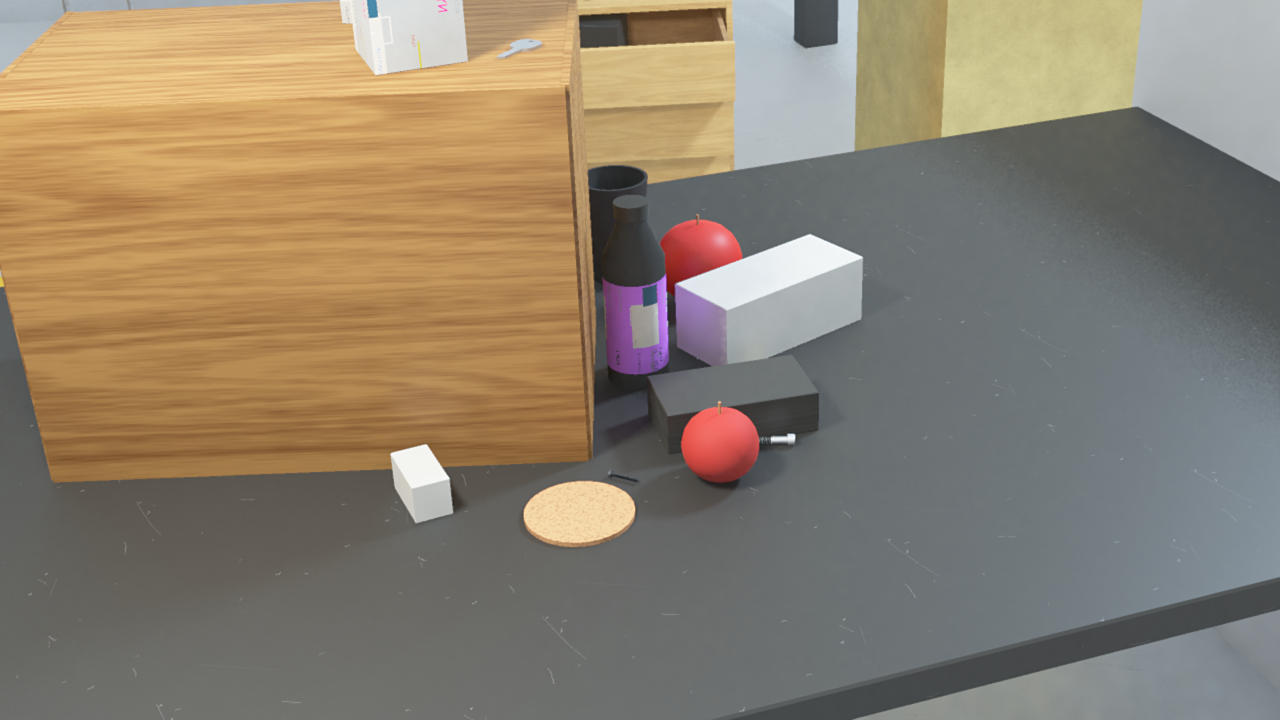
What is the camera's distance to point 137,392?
4.248 ft

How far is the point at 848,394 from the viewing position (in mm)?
1410

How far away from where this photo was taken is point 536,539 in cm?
123.2

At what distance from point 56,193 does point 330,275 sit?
0.686 feet

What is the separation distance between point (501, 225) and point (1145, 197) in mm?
849

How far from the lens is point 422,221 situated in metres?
1.229

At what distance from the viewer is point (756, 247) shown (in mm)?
1693

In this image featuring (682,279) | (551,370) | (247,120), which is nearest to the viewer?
(247,120)

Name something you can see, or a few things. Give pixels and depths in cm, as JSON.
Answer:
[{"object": "block", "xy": [421, 483], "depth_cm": 124.6}, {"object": "bottle", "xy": [634, 297], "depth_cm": 139.1}]

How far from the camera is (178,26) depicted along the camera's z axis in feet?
4.470

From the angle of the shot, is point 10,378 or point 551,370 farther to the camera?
point 10,378

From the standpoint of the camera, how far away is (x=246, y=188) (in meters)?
1.215

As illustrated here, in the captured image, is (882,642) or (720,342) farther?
(720,342)

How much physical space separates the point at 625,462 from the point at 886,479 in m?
0.210

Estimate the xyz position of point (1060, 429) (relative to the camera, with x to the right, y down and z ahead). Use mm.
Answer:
(346, 57, 1344)

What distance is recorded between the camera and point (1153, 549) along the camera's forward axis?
1189 mm

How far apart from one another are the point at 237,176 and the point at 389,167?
0.371 ft

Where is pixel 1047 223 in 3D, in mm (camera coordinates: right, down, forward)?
(429, -144, 1718)
